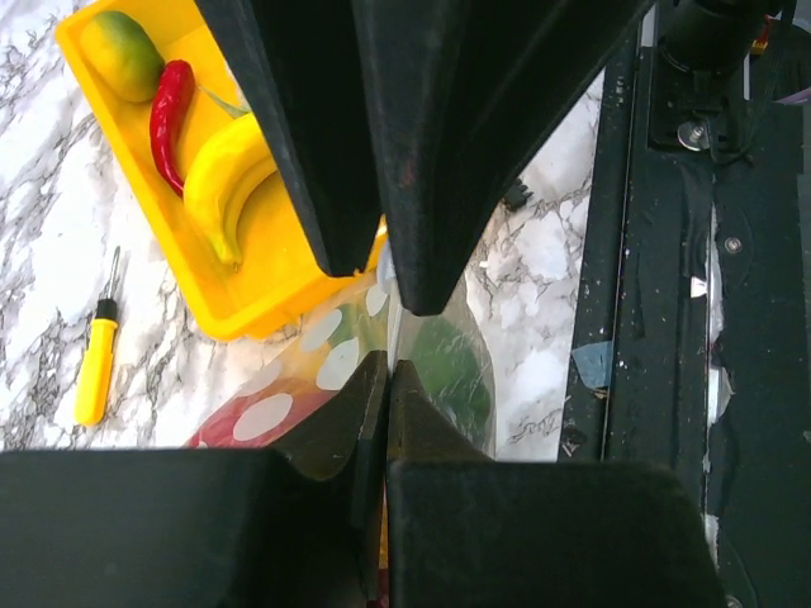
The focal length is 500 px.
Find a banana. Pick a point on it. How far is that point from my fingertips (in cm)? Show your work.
Where the fingertips would meet: at (387, 372), depth ≈ 14.9 cm
Banana: at (232, 164), depth ≈ 36.9 cm
Ahead = object depth - fingertip depth = 36.9 - 14.9 = 22.0 cm
Right of the fingertips ≈ -12.5 cm
Down from the fingertips ≈ -12.8 cm
Straight-line distance = √(ahead² + right² + down²) = √(22.0² + (-12.5)² + (-12.8)²) = 28.4 cm
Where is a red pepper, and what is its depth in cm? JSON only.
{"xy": [175, 88], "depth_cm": 45.1}
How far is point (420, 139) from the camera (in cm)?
7.1
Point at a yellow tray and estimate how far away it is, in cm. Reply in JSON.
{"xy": [276, 266], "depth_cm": 40.4}
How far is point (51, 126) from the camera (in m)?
0.495
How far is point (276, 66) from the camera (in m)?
0.078
